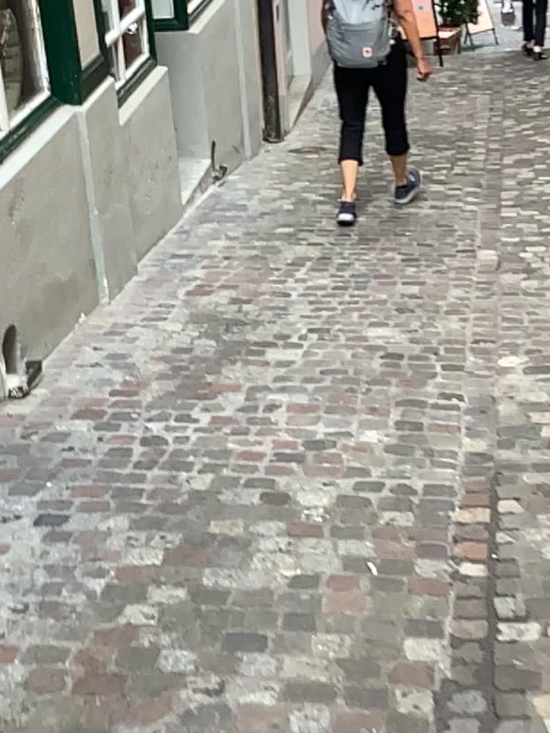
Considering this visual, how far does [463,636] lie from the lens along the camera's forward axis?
122 inches

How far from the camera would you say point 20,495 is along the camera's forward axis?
151 inches

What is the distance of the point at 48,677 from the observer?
2.94m

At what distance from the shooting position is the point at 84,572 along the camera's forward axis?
134 inches

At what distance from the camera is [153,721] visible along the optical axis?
2.79 meters

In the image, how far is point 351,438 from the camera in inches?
165

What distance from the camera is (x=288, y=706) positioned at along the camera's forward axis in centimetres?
284

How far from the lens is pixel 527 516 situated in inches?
145
